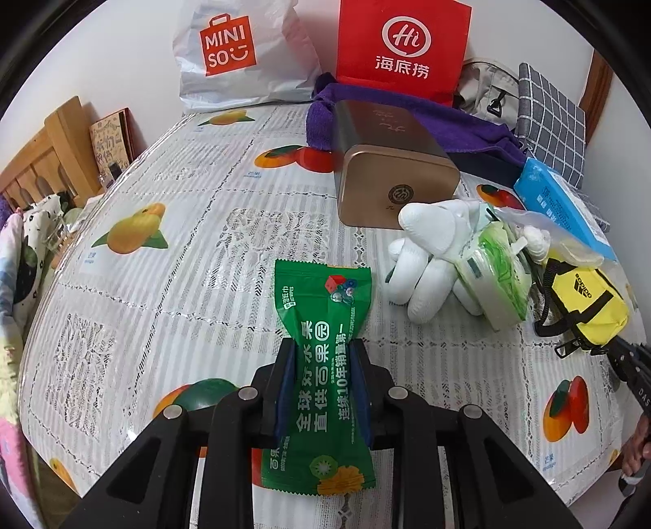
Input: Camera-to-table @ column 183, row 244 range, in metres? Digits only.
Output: 0.163
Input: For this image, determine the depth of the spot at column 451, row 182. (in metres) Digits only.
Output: 0.145
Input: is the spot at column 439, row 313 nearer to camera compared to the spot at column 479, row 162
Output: yes
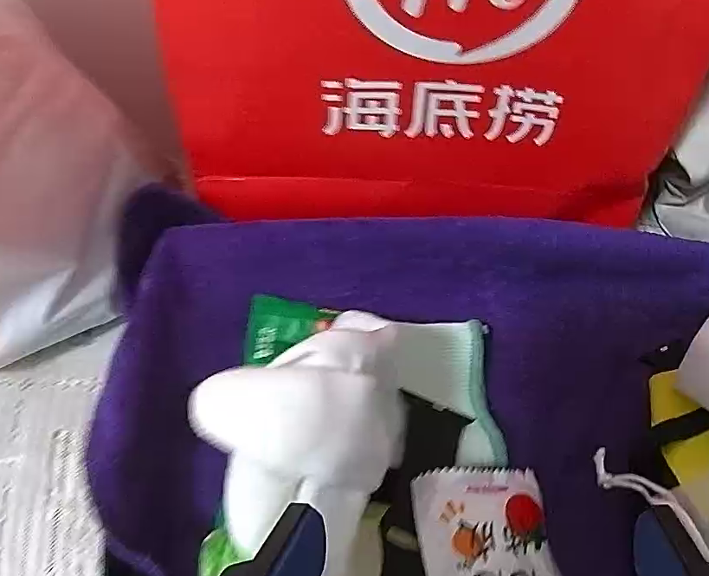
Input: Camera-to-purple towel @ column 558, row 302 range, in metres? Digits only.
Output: 0.248
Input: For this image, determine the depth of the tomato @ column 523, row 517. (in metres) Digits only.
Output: 0.170
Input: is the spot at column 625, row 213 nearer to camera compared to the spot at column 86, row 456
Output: no
